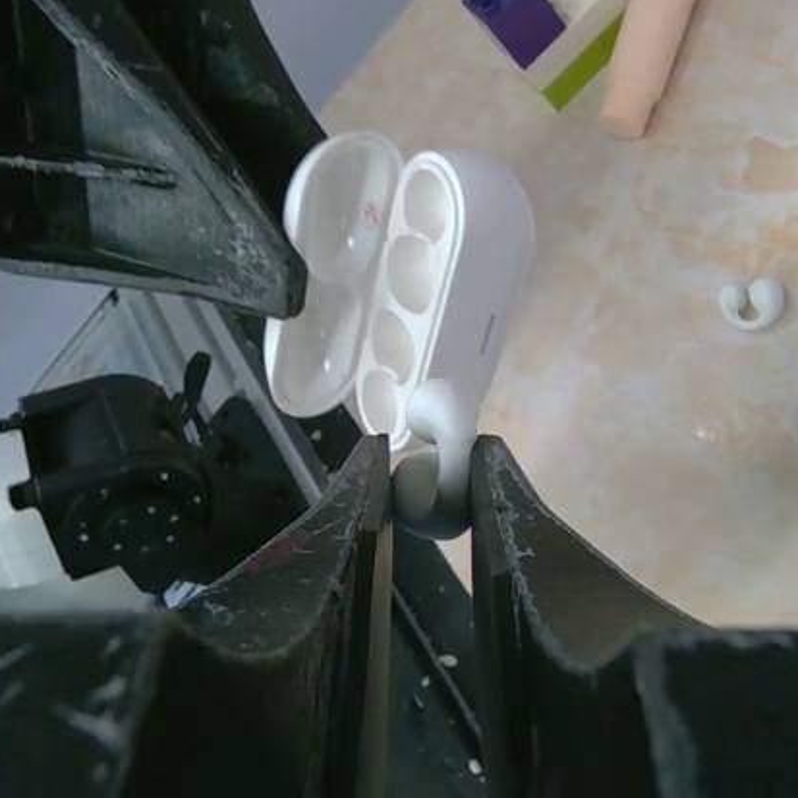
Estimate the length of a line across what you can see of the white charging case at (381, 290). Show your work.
Real size ≈ 4.1 cm
Opposite edges: (310, 277), (509, 315)
Apparent size = √((509 - 310)² + (315 - 277)²) = 203 px
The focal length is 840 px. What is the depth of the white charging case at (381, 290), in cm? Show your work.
Distance = focal length × real size / apparent size = 840 × 4.1 / 203 = 17.0 cm
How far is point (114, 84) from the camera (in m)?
0.17
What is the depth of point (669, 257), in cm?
40.2
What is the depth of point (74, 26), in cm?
15.7
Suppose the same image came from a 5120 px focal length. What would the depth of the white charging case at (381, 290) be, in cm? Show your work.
Distance = focal length × real size / apparent size = 5120 × 4.1 / 203 = 103.4 cm
